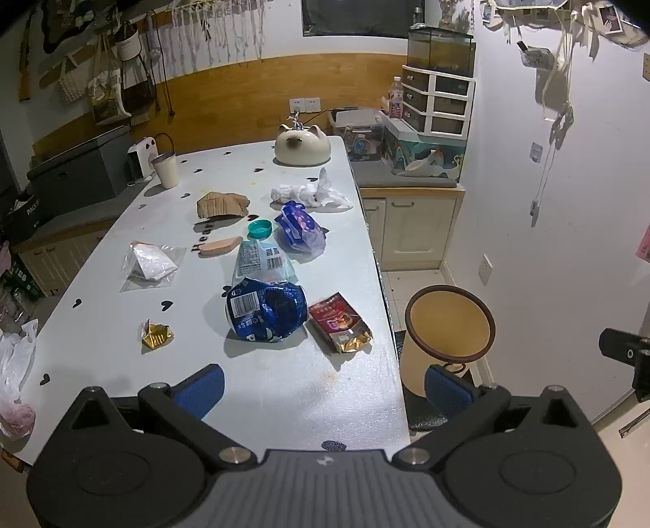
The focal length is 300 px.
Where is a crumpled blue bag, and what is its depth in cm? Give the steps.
Position in the image: (300, 227)
Opposite edges: (287, 240), (314, 220)
Size in pixels = sqrt((314 - 287)^2 + (240 - 220)^2) = 34 px
Real size ≈ 6.3 cm
Distance from the camera = focal length * real size / size in pixels = 300 * 6.3 / 34 = 55.6 cm
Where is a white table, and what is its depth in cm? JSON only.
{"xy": [101, 252], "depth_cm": 62.2}
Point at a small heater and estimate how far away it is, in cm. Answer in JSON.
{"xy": [140, 163], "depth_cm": 135.8}
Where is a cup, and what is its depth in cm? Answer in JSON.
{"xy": [165, 170], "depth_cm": 78.2}
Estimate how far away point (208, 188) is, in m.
0.796
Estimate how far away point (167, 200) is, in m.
0.773
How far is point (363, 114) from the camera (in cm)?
131.6
